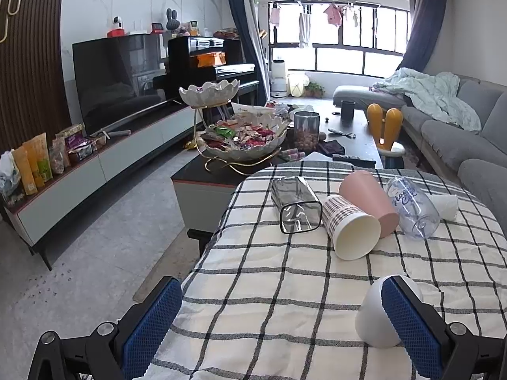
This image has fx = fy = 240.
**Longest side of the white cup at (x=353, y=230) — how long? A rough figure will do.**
9 cm

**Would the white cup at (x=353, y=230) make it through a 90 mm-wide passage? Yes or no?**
Yes

